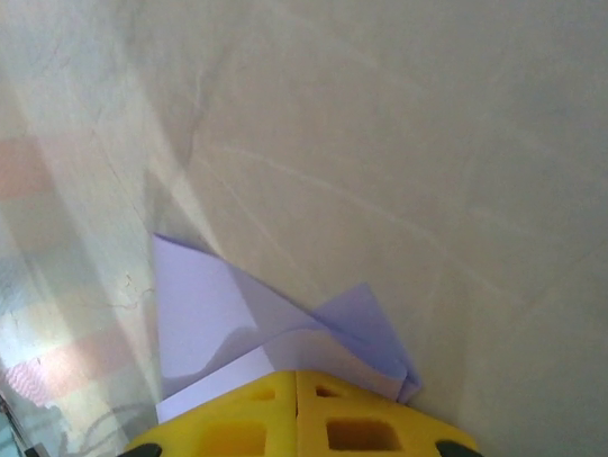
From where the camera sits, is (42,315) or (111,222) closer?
(111,222)

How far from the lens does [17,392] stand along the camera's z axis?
18.15 inches

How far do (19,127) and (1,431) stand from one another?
55.3cm

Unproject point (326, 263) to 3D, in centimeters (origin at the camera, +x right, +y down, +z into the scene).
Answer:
(0.4, 0.6, 7.9)

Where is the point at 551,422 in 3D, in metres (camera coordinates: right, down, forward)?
(0.032, 0.025, 0.058)

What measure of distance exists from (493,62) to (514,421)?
0.05 m

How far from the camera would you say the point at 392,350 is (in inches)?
2.91

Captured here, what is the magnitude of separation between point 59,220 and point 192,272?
0.359 ft

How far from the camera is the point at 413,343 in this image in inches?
2.78

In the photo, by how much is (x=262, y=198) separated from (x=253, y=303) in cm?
2.5

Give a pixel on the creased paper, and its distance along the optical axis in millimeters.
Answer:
(207, 306), 110 millimeters

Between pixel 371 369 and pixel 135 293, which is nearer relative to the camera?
pixel 371 369

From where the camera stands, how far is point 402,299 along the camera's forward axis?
0.228 ft

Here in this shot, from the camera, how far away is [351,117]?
2.64 inches

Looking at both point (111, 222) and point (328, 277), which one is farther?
point (111, 222)

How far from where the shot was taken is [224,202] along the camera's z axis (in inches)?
3.79

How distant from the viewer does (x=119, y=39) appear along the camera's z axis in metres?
0.11

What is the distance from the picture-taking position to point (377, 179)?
0.07 metres
